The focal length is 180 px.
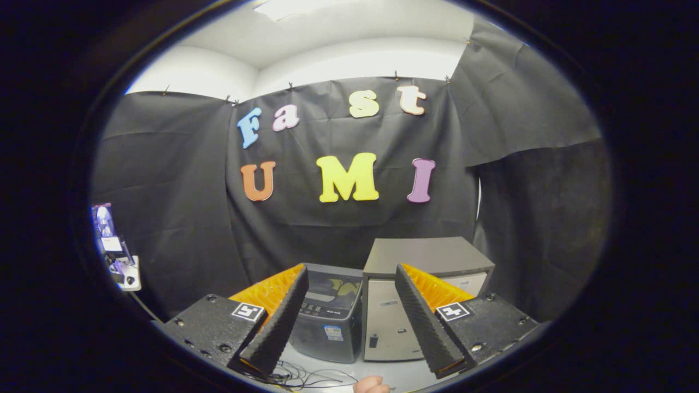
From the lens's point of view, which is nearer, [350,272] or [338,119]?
[350,272]

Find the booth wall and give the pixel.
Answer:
(175, 218)

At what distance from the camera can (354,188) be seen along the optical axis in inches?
41.51

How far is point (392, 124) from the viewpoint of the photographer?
0.997 m

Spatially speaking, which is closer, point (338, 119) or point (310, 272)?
point (310, 272)

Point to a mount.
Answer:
(117, 254)

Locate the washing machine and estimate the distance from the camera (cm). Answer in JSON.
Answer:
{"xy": [327, 322], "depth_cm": 45.2}

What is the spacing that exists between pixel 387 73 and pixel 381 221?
1283mm

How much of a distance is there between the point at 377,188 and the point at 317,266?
1.980 ft

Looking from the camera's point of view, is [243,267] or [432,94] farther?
[243,267]

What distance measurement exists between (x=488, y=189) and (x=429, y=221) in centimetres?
42.8

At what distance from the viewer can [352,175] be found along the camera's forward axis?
1.044m

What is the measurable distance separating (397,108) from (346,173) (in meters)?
0.606

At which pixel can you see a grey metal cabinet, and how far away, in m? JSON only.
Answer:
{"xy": [432, 256], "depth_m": 0.476}

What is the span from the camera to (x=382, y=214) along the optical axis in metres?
1.034

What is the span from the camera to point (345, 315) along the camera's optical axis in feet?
1.572

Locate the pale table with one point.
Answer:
(404, 376)

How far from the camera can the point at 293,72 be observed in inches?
43.99

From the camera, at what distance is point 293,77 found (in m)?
1.115

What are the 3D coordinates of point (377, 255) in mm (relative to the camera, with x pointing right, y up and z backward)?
(73, -209, -540)

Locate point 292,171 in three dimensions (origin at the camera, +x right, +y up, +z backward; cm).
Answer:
(-41.3, 21.3, -111.9)

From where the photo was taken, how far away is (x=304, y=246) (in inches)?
45.03
